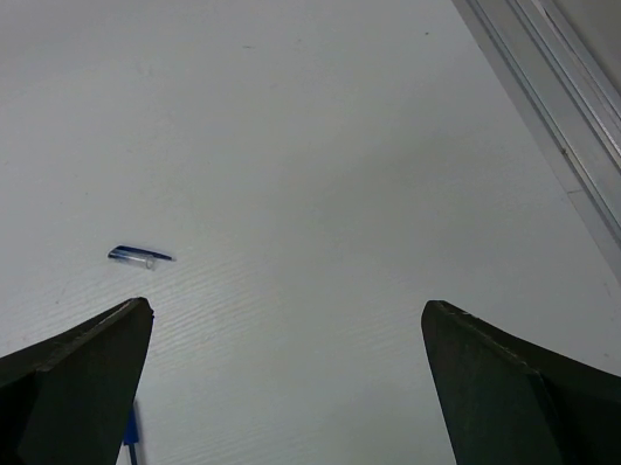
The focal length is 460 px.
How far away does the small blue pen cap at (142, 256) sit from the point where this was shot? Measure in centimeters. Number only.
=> 34.8
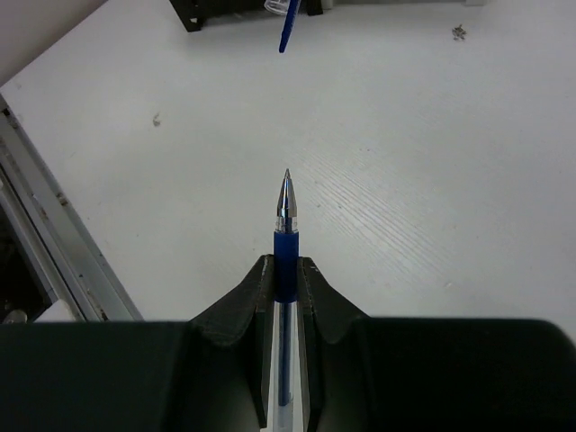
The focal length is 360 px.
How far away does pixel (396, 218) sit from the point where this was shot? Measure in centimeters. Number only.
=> 31.3
